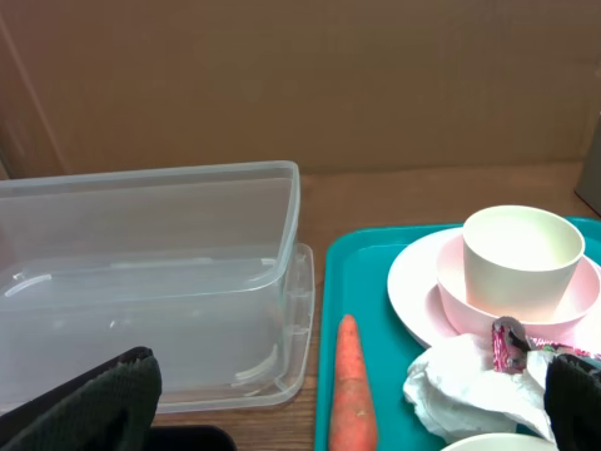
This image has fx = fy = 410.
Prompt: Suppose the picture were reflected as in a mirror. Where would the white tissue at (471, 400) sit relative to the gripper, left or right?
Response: Left

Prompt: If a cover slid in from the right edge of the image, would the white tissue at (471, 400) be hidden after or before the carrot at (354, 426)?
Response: Before

